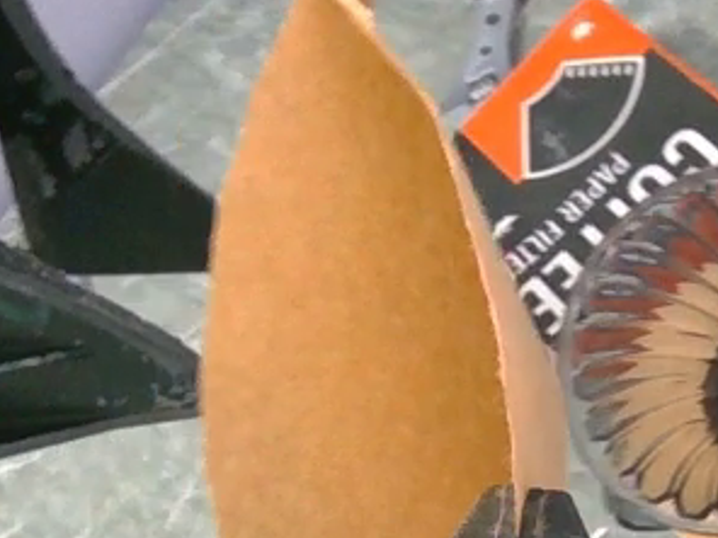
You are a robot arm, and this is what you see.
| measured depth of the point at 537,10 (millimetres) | 605 |
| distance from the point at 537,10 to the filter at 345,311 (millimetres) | 476 |
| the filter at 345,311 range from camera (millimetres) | 166 |
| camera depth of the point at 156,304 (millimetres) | 678 |
